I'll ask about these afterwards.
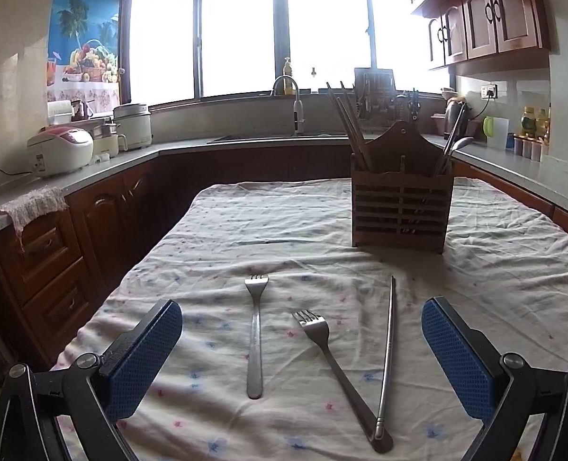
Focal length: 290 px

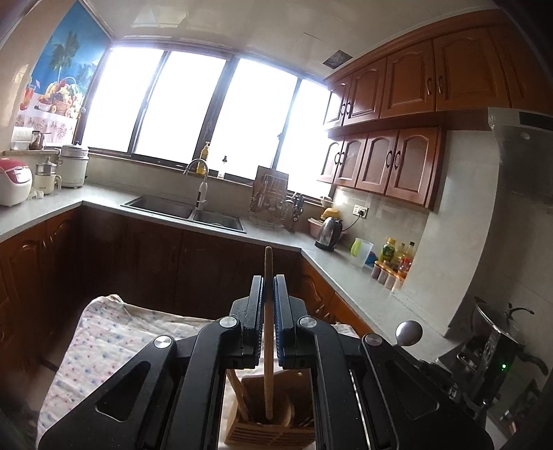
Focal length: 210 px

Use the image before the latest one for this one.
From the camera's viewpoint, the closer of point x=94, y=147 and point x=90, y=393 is point x=90, y=393.
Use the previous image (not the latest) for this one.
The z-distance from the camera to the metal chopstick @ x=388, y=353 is 23.0 centimeters.
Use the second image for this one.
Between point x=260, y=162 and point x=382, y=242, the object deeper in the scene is point x=260, y=162.
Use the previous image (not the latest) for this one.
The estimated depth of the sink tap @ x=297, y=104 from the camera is 170.6 centimeters.
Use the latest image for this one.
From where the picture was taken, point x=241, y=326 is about 7.9 centimeters away.
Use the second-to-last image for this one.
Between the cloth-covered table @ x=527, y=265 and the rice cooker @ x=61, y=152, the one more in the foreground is the cloth-covered table.
